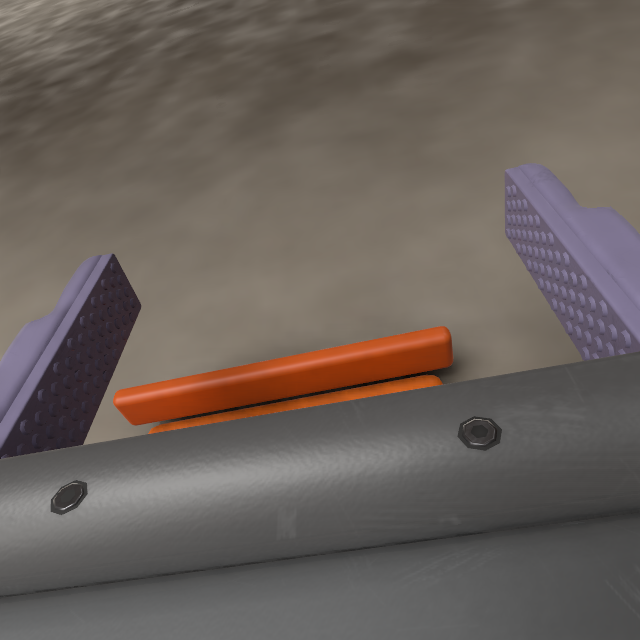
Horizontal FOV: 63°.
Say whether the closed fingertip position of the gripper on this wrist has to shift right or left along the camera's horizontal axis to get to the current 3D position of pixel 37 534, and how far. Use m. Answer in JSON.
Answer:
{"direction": "left", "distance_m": 0.030}

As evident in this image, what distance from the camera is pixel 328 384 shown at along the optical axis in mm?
197

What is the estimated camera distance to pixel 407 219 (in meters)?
0.284

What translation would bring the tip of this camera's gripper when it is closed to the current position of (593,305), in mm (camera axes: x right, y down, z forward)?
(53, 20, -55)

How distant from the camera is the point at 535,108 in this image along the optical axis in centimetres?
33.3

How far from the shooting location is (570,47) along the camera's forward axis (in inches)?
14.98

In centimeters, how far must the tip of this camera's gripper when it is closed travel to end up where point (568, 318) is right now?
7.2

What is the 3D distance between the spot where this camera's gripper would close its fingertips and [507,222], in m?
0.055

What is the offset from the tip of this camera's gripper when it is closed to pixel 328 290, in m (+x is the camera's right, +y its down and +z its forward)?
(0.008, 0.008, 0.108)

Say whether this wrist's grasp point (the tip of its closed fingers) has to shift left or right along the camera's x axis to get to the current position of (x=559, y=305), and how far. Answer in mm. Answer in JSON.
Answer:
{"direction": "right", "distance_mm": 55}

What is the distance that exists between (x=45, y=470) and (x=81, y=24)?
96.8 centimetres

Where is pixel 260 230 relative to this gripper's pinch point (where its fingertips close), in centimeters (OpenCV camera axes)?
(-3.2, -3.1, 15.9)

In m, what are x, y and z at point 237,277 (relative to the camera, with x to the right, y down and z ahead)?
(-0.045, -0.023, 0.284)

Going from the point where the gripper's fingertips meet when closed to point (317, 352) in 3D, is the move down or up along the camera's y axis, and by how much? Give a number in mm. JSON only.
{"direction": "down", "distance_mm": 34}

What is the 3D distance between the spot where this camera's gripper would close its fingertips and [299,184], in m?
0.196

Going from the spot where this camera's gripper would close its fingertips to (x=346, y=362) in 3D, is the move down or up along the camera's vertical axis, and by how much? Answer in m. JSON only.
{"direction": "down", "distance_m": 0.038}

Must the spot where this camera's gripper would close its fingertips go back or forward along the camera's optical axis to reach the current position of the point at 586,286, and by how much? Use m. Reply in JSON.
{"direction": "back", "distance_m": 0.053}

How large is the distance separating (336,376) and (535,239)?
0.094 meters

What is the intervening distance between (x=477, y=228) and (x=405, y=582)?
0.240m

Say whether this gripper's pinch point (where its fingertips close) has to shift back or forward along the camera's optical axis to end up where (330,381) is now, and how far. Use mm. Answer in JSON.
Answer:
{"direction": "forward", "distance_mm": 45}
